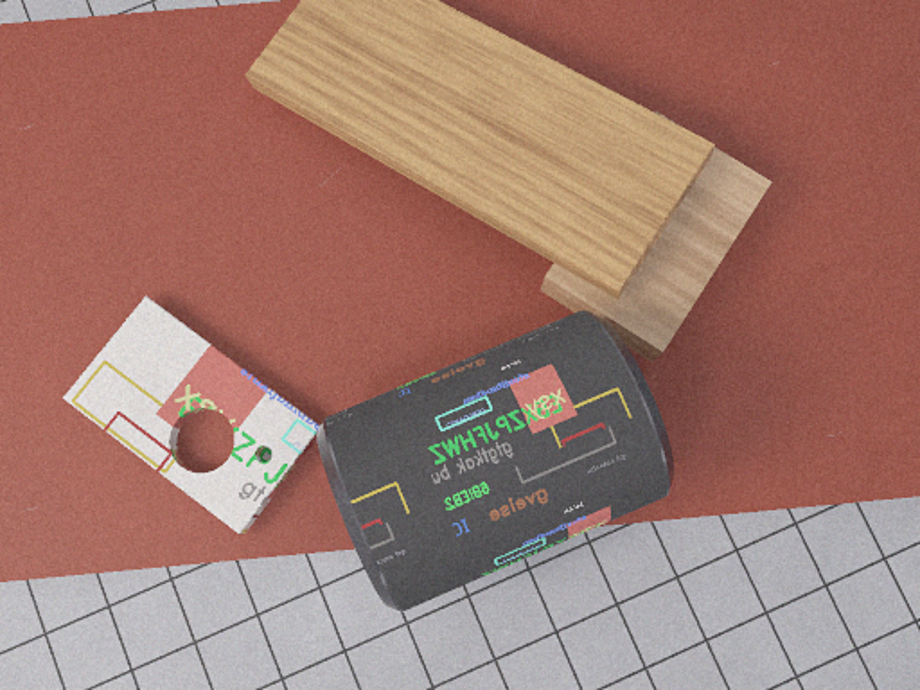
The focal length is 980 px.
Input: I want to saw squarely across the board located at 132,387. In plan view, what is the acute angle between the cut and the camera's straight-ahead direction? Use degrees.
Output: ~36°
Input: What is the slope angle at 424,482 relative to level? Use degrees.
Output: ~0°
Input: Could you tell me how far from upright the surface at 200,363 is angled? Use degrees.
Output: ~90°
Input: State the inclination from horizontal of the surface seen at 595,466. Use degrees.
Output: ~28°
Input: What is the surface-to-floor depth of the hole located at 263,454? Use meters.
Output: ~0.01 metres
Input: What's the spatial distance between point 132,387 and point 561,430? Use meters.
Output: ~0.18 metres
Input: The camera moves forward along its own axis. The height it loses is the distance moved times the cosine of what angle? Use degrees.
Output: ~10°
